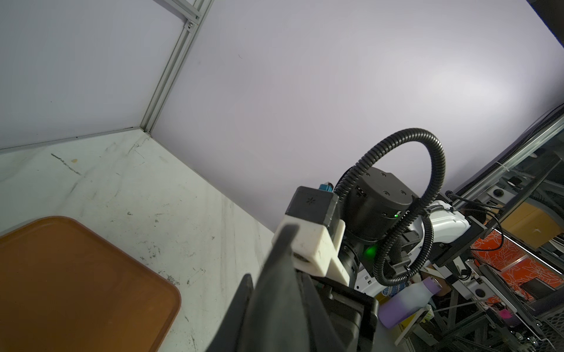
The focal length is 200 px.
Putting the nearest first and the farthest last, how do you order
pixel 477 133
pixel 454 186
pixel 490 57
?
pixel 490 57, pixel 477 133, pixel 454 186

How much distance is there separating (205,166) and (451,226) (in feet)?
2.403

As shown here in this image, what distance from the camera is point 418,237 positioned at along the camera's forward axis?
26.9 cm

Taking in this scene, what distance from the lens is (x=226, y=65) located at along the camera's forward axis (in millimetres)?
652

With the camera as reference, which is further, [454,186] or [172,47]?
[454,186]

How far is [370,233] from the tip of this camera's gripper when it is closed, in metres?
0.145

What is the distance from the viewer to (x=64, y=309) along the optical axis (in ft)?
0.906

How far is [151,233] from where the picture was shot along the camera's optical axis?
0.441 meters

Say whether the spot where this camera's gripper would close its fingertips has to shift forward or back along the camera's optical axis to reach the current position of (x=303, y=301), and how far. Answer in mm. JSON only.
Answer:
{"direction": "back", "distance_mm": 18}

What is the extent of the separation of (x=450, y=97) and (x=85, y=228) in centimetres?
96.8

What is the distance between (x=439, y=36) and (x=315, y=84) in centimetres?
36.6

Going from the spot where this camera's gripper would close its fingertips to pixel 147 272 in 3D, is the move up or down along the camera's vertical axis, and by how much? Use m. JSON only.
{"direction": "down", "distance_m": 0.124}

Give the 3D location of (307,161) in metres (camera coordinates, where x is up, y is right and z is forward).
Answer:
(0.040, 0.112, 0.722)

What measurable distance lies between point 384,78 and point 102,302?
0.821 m

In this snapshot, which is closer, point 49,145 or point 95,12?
point 95,12

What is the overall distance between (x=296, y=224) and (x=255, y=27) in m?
0.668

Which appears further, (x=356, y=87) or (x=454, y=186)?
(x=454, y=186)

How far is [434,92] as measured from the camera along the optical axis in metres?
0.612

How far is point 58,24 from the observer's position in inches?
13.70

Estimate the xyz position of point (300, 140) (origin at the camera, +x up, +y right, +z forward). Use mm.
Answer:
(108, 84, 701)

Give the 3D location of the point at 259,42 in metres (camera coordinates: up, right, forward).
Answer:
(0.382, -0.054, 0.622)

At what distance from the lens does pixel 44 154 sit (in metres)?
0.414

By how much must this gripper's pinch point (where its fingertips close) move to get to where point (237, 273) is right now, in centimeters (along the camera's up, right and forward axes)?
(-19.1, -10.0, 41.6)

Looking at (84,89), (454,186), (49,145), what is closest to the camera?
(49,145)

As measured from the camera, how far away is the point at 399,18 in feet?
1.855

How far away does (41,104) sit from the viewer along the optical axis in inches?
15.73

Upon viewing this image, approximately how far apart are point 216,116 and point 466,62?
2.586ft
